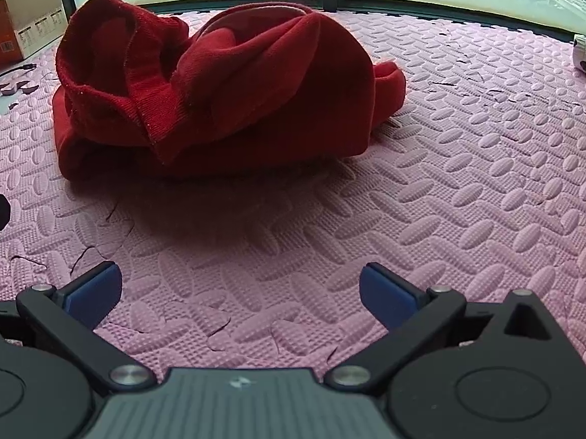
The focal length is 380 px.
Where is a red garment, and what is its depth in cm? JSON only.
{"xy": [271, 85], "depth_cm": 18.9}
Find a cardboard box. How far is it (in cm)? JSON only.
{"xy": [16, 23], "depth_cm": 60.5}
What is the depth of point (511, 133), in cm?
26.6
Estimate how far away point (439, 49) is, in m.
0.426
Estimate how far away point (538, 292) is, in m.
0.150
